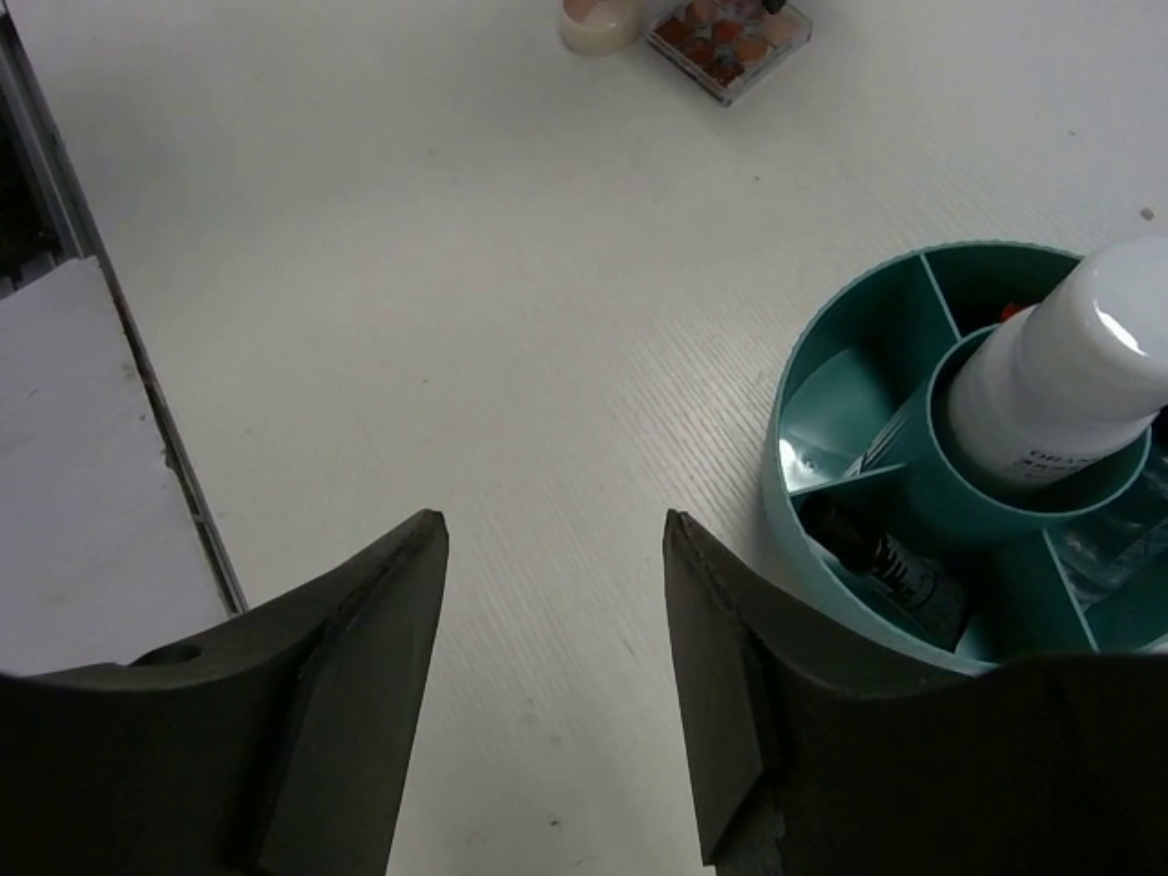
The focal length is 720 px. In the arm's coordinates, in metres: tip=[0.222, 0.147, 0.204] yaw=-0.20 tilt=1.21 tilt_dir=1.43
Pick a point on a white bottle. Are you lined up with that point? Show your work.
White bottle: pixel (1064, 384)
Spot straight below the gripper: (629, 612)
Offset right in the image ≈ 0.116 m
Offset up in the image ≈ 0.037 m
Image right, in the arm's axes = (cos(yaw), sin(yaw)) = (cos(-0.20), sin(-0.20)) = (0.980, -0.199)
Image up, in the arm's axes = (-sin(yaw), cos(yaw)) = (0.199, 0.980)
Move = offset right · image right + offset up · image up = 0.116 · (0.980, -0.199) + 0.037 · (0.199, 0.980) = (0.121, 0.013) m
New position = tip + move = (0.222, 0.147) + (0.121, 0.013) = (0.343, 0.160) m
Length of the move = √(0.121² + 0.013²) = 0.122 m
Lined up (within 0.02 m)? 0.122 ≥ 0.02, so no
